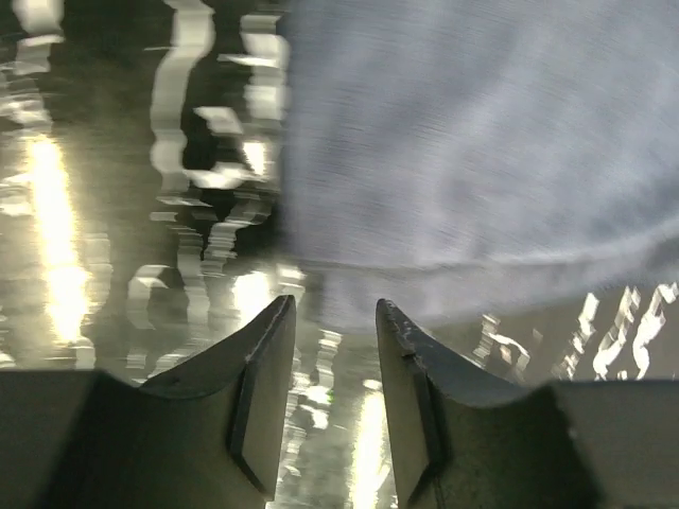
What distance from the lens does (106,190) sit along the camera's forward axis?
0.145 metres

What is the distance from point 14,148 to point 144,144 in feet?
0.126

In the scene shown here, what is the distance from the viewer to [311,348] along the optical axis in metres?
0.198

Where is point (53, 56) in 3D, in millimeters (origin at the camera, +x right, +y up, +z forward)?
(-90, 63, 127)

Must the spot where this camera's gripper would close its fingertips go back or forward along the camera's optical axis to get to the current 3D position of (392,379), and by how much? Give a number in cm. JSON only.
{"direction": "back", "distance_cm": 2.7}

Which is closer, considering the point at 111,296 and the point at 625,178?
the point at 111,296

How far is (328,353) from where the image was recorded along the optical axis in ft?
0.665

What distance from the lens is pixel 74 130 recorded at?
0.136m

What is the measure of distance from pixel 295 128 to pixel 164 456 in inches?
5.22

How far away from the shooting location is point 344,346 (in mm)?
205

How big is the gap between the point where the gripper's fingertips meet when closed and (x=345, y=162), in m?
0.065

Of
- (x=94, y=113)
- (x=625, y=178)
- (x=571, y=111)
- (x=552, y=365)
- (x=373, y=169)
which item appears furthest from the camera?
(x=552, y=365)

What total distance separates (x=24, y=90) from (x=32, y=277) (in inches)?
2.46

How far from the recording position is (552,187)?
0.725ft

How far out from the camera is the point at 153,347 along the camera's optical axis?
16.9cm

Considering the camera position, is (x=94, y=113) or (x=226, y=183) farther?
(x=226, y=183)

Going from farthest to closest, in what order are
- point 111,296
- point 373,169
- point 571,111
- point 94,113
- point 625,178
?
point 625,178
point 571,111
point 373,169
point 111,296
point 94,113

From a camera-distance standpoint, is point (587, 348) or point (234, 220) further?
point (587, 348)

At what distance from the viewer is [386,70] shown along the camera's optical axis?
0.168 metres

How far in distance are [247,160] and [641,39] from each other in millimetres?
212

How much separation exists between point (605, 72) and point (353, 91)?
14.0cm

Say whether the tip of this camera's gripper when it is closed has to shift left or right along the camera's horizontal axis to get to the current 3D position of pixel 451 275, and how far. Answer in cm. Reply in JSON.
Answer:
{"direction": "right", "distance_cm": 5.9}

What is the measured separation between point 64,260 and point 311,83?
0.366 ft

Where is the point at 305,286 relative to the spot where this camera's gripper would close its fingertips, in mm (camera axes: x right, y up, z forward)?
(-14, 7, 37)

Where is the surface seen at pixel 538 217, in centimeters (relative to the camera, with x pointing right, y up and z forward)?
(10.8, 2.2, 22.5)

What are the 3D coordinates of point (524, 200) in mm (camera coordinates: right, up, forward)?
(97, 30, 217)

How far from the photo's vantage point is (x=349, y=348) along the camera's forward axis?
206 mm
